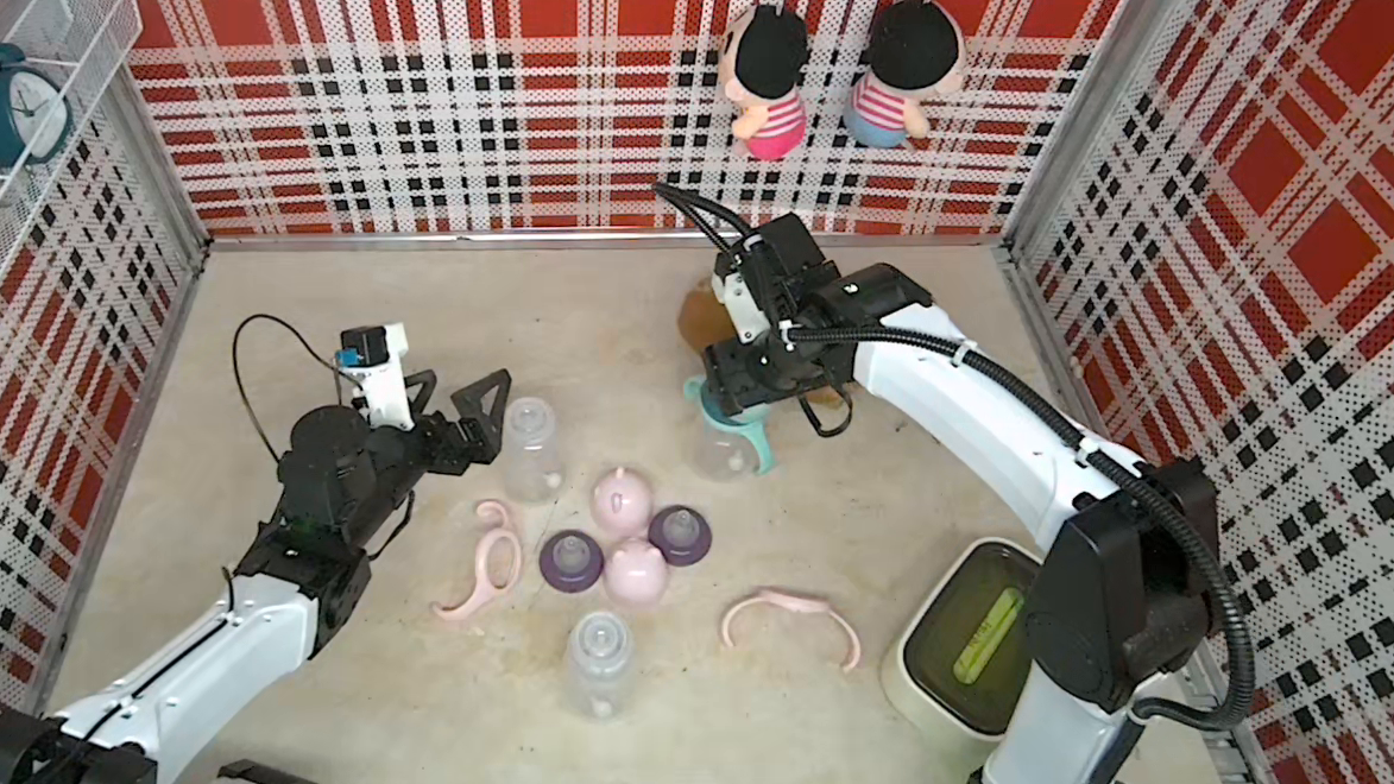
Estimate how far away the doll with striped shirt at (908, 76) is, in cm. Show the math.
Actual size: about 16.1 cm
Endpoints: (884, 147), (932, 4)
Apparent size = sqrt((932 - 884)^2 + (147 - 4)^2) = 151 px
Focal length: about 870 px
Depth = focal length * actual size / apparent size = 870 * 16.1 / 151 = 92.8 cm
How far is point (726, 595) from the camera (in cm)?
90.7
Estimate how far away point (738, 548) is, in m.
0.96
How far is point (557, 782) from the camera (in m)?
0.80
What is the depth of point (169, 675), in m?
0.50
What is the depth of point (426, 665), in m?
0.87
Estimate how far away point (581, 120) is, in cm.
114.5
